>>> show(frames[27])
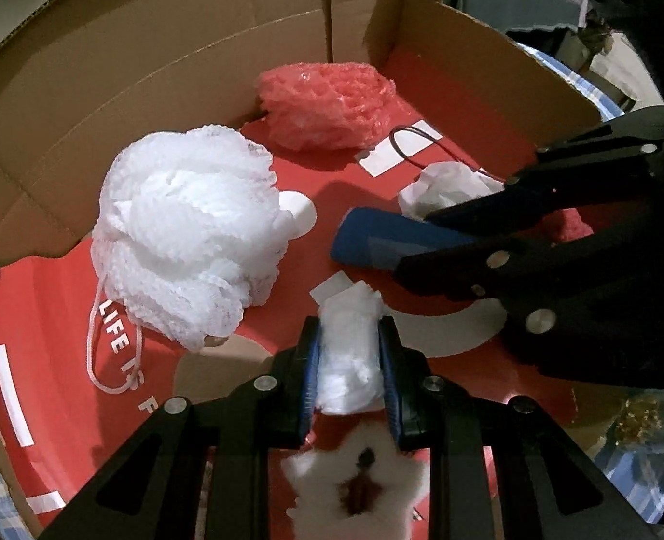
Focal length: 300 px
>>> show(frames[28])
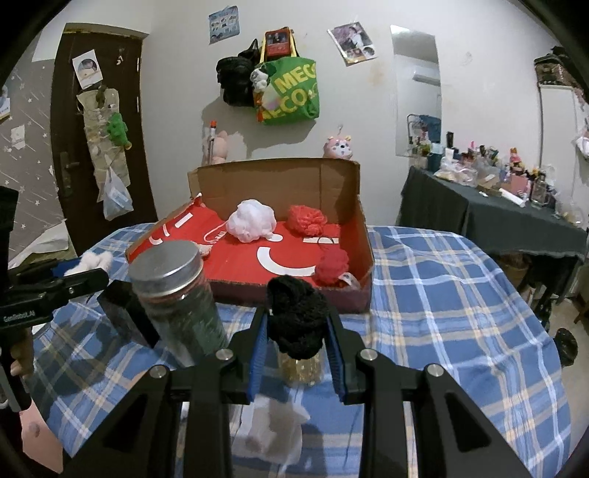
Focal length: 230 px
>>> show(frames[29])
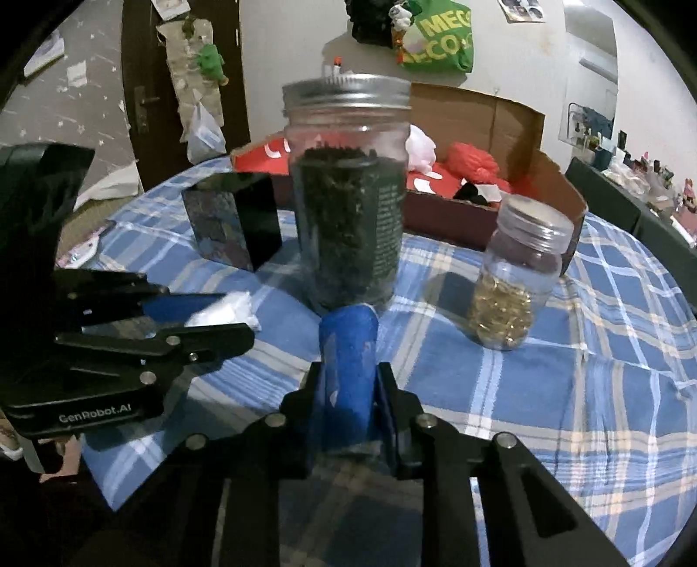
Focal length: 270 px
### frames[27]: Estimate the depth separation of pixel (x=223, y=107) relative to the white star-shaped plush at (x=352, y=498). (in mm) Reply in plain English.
Around 58 millimetres, I think.

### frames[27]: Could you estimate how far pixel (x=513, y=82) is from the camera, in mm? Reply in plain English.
Roughly 131 millimetres from the viewpoint.

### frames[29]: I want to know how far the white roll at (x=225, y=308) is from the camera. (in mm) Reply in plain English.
The camera is 138 millimetres from the white roll at (x=225, y=308).

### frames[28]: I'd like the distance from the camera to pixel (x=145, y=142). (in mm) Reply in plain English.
It's about 1274 millimetres away.

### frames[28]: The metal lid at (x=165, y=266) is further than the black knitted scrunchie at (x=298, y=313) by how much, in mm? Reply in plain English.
The metal lid at (x=165, y=266) sits 28 millimetres further back.

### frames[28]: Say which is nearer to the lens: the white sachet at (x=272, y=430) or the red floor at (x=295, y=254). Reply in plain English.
The white sachet, it seems.

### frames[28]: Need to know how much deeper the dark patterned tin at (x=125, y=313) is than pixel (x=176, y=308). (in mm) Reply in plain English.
Approximately 46 millimetres.

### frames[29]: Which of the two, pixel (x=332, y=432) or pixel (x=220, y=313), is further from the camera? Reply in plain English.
I think pixel (x=220, y=313).

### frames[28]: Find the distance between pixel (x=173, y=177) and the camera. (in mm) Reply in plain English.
1401 millimetres, roughly.

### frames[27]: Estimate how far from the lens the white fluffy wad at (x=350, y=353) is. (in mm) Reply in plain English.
101 millimetres, roughly.

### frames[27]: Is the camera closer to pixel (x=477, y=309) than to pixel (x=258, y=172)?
nope

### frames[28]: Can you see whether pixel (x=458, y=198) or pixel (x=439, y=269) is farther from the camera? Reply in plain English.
That's pixel (x=458, y=198).

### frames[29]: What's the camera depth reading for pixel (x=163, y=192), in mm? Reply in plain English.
389 millimetres from the camera.

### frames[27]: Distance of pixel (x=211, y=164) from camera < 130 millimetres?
yep

